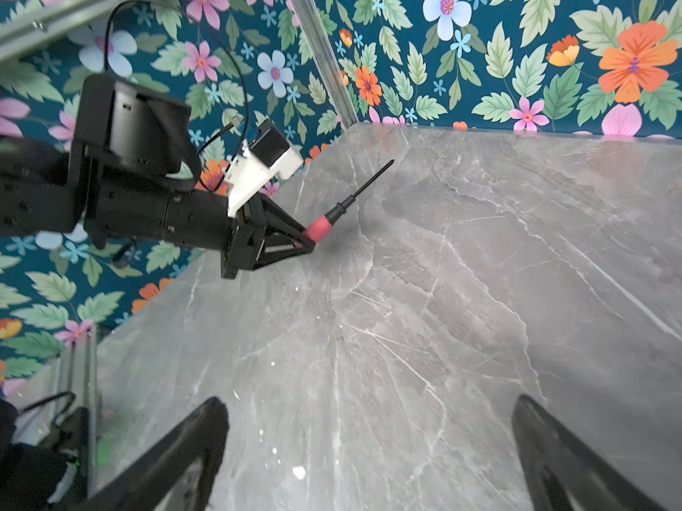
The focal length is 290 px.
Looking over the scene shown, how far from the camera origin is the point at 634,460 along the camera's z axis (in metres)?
0.176

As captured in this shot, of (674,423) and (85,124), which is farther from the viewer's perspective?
(85,124)

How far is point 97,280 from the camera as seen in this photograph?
0.633 m

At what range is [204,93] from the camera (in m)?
0.637

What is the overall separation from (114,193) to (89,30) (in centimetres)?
48.3

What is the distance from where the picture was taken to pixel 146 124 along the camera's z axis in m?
0.243

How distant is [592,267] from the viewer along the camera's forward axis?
0.261 m

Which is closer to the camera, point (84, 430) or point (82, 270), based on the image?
point (84, 430)

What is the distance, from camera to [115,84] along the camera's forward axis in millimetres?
232

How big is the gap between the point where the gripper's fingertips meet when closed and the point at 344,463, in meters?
0.207

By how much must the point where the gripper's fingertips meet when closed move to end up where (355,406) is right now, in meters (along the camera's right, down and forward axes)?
(0.009, 0.092, 0.191)

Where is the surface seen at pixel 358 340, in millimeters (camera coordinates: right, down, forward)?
(23, 91, 333)

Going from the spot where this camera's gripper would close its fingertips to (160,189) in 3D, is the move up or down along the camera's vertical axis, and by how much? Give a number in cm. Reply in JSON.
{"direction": "up", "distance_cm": 10.5}

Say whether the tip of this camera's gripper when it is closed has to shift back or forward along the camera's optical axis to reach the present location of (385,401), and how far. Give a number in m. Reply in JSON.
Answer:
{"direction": "forward", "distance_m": 0.181}

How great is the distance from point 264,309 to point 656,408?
1.378ft

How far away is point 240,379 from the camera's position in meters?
0.377

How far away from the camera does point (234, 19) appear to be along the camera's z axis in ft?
2.007

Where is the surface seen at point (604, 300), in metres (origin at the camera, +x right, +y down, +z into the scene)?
(0.237, 0.038, 0.240)

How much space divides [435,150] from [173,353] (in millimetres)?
538

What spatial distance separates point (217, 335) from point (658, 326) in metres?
0.504

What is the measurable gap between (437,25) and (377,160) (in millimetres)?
232

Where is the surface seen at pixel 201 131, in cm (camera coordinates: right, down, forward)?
(-30.6, -26.1, 65.9)

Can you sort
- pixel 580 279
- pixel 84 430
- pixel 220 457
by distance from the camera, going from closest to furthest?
pixel 220 457 < pixel 580 279 < pixel 84 430

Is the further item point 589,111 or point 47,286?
point 47,286

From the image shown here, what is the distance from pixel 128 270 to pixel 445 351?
67.4 centimetres

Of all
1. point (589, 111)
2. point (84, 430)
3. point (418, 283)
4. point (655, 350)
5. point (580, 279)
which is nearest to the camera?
point (655, 350)

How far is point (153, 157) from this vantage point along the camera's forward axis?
253 millimetres
